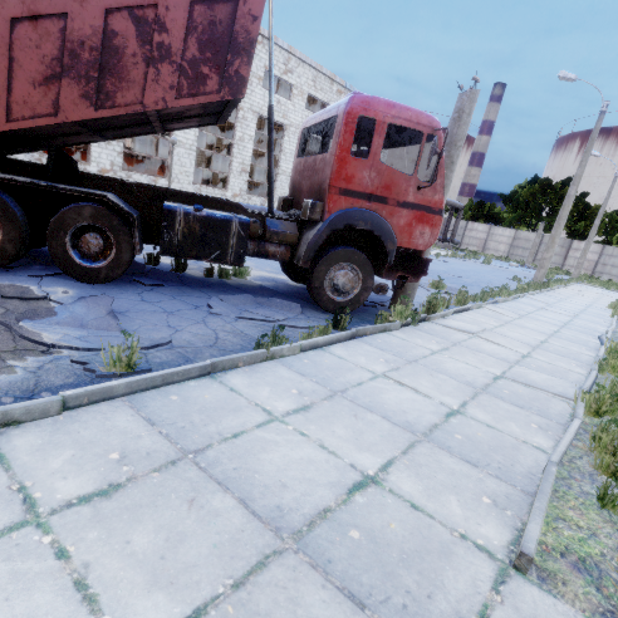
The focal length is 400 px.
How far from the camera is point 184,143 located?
76.7 feet

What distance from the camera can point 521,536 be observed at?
2839 mm

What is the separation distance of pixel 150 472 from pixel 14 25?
5972 millimetres

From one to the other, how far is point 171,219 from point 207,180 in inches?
1528

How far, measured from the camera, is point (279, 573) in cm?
210

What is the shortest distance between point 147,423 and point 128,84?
16.1ft

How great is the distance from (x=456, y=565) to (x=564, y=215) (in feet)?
76.0

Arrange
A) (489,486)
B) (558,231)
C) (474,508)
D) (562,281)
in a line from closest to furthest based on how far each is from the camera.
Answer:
(474,508) < (489,486) < (558,231) < (562,281)

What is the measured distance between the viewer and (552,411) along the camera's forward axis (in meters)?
5.32

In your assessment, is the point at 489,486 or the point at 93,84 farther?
the point at 93,84

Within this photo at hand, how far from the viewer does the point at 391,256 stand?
7.59 m

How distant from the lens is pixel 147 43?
5583mm

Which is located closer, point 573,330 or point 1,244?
point 1,244

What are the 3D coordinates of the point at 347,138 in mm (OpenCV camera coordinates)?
(597, -2765, 6814)

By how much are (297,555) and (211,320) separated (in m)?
4.18

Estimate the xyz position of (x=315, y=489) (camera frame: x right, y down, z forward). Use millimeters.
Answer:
(41, 1304, 2832)

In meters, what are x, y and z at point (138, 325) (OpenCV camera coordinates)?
(-2.26, 0.23, 5.15)

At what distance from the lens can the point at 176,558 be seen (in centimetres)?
204

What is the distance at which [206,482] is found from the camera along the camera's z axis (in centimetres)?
264

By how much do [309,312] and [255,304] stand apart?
1044 mm

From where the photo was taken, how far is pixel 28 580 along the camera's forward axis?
174 centimetres

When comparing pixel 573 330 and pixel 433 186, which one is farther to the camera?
pixel 573 330

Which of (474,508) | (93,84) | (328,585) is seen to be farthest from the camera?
(93,84)
